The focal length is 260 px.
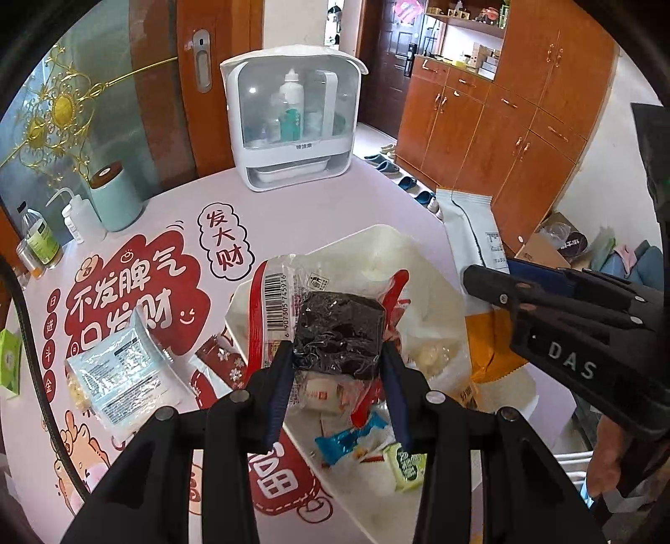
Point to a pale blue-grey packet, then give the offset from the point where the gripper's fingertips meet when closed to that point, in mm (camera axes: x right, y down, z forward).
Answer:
[119, 373], offset (-253, 71, 83)

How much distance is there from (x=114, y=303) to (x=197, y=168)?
0.399 metres

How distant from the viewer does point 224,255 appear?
1.317ft

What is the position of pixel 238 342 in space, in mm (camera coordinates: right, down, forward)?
(-90, 56, 229)

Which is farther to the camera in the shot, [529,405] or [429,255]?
[429,255]

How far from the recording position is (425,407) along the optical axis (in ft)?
0.230

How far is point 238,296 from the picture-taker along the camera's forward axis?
27.1 centimetres

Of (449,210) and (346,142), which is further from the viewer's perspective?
(346,142)

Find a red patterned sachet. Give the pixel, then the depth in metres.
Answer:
(224,362), 0.283 metres

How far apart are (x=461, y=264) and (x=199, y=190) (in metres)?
0.572

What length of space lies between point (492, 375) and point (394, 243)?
24.7 centimetres

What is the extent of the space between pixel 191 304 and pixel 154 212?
0.969 ft

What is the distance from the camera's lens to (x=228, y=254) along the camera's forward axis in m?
0.404

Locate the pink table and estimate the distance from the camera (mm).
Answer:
(293,209), 482 mm

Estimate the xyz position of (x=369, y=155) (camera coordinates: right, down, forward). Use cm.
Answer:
(33.3, -118.8, 215.6)

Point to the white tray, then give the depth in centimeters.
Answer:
[379, 234], 34.6 centimeters

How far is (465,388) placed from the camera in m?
0.236

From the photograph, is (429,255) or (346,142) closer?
(429,255)

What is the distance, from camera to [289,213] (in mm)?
474

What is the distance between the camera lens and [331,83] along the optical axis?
1.207ft

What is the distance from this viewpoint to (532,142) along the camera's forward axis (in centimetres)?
98.9
